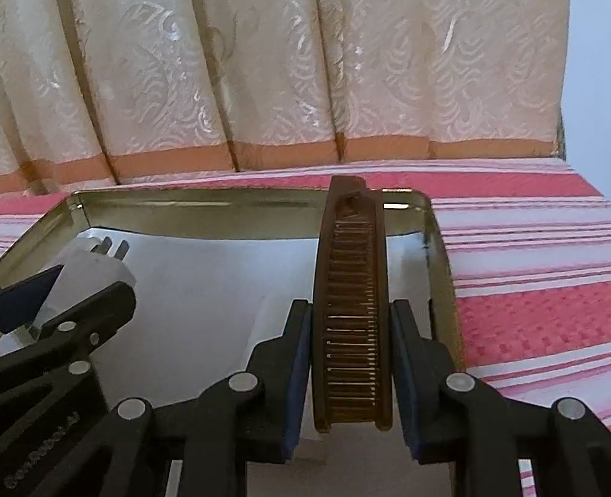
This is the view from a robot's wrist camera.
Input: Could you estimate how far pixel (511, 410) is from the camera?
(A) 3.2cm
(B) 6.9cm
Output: (B)
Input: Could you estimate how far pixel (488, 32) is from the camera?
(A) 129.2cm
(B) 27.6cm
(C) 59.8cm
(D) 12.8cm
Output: (B)
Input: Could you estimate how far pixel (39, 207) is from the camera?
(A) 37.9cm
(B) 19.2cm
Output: (A)
